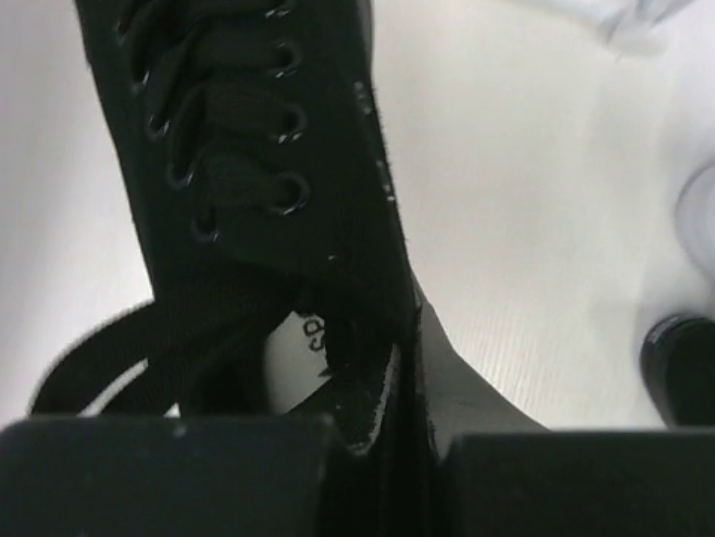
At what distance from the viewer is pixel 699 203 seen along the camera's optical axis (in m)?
0.35

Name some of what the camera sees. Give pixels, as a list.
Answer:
- all-black lace-up shoe [232,108]

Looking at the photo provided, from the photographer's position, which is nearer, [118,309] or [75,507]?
[75,507]

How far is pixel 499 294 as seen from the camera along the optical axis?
37.9cm

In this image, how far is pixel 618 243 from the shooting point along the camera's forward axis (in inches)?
14.83

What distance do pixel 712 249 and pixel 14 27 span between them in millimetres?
448

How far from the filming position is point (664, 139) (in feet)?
1.22

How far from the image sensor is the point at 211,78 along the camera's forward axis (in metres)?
0.14

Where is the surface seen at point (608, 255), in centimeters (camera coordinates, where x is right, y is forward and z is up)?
(16.8, 37.7, 0.8)

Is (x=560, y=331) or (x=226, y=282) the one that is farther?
(x=560, y=331)

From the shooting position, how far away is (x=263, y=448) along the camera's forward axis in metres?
0.04

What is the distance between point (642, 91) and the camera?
0.37 m

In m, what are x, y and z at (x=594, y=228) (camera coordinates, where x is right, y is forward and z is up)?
(0.158, 0.376, 0.026)

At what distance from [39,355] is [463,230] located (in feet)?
0.91

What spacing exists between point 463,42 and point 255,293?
11.36 inches

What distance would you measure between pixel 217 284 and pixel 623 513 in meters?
0.12

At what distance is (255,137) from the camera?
140 mm

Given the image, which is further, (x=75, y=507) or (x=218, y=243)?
(x=218, y=243)
